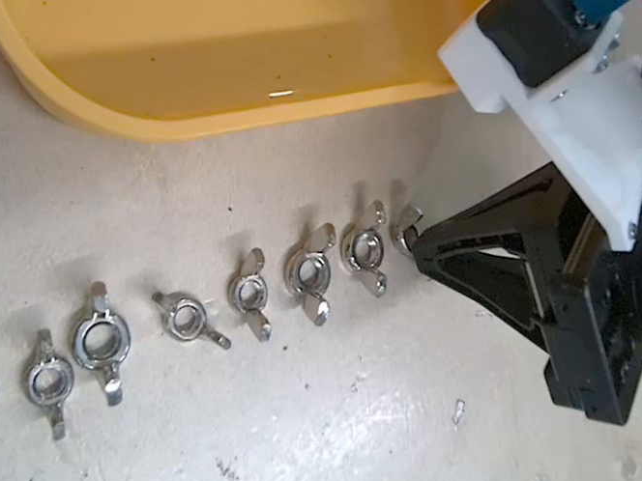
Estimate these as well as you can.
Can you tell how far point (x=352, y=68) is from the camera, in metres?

0.304 m

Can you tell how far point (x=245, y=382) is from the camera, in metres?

0.275 m

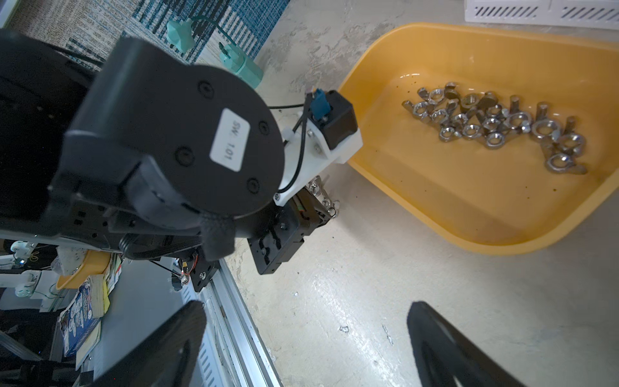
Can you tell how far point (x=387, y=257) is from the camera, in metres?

0.253 m

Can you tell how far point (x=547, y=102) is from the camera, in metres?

0.204 m

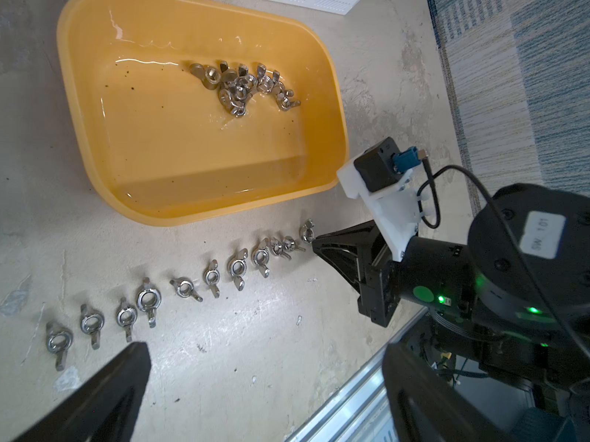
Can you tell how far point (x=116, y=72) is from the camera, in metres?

0.204 m

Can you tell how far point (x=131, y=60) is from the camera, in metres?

0.211 m

